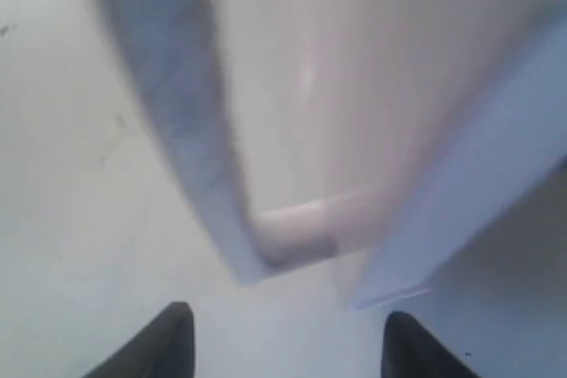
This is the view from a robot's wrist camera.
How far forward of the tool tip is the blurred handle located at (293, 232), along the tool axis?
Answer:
That'd be 102 millimetres.
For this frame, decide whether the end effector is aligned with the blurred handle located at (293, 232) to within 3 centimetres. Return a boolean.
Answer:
true
